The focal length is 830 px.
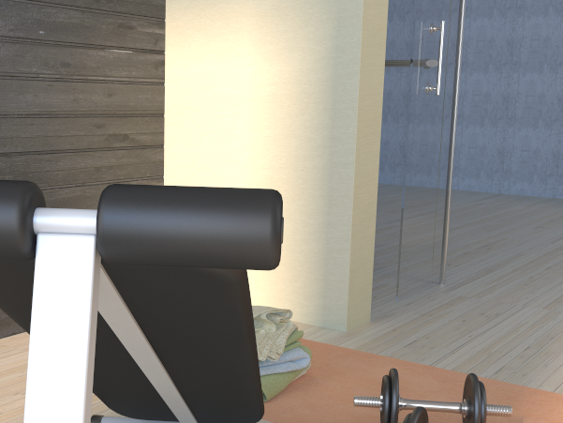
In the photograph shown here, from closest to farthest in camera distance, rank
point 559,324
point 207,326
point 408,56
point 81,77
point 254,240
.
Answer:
point 254,240 < point 207,326 < point 81,77 < point 559,324 < point 408,56

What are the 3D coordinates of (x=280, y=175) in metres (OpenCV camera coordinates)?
(0.00, -0.13, 3.15)

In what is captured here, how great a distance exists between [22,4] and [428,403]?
1.82m

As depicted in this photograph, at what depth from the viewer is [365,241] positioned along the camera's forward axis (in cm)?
312

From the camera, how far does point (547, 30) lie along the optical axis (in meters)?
7.72

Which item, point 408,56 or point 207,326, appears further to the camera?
point 408,56

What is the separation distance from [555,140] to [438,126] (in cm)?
449

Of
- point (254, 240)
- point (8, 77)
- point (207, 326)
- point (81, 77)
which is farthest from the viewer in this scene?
point (81, 77)

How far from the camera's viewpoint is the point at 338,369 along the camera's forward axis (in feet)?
8.61

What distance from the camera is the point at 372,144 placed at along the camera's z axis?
3.08 meters

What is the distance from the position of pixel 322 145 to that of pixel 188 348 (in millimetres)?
1866

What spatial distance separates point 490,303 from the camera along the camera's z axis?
360 cm

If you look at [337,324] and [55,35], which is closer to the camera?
[55,35]

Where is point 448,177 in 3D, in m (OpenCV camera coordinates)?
(0.75, -0.15, 3.84)

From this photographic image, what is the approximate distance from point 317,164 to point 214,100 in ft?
1.70

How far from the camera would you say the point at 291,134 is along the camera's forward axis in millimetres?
3106

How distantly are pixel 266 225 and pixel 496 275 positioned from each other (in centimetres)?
358

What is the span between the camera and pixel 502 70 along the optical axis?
7.97m

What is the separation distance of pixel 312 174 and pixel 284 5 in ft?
2.05

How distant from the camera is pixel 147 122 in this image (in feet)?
10.9

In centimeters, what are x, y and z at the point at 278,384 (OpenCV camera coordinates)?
(-1, 49, 235)

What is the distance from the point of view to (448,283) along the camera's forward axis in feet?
13.0

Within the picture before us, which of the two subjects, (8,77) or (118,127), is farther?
(118,127)
